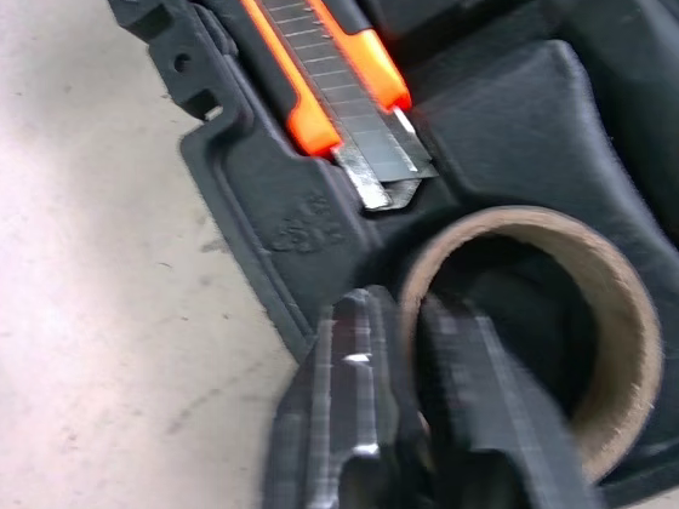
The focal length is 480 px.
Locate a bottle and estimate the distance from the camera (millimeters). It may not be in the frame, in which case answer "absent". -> absent
